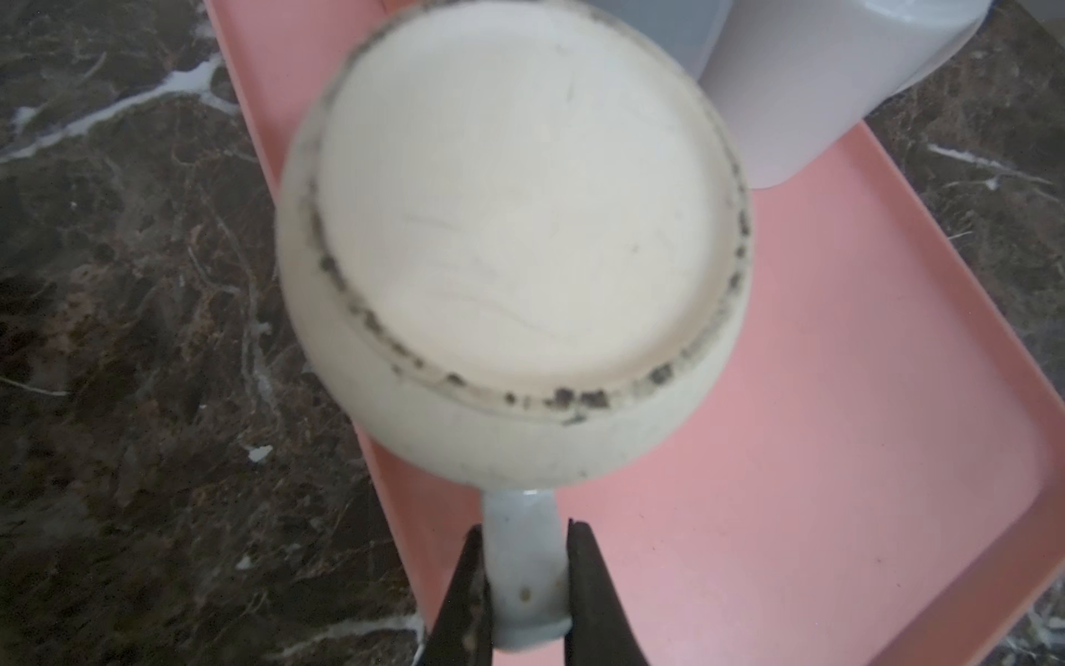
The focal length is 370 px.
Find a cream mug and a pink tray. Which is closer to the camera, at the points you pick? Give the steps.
Cream mug: at (516, 211), depth ~ 5.4 cm
Pink tray: at (841, 523), depth ~ 14.7 cm
Compare the depths: 5.4 < 14.7
Closer: cream mug
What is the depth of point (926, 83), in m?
0.229
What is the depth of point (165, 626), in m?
0.111
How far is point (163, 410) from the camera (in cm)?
12.5
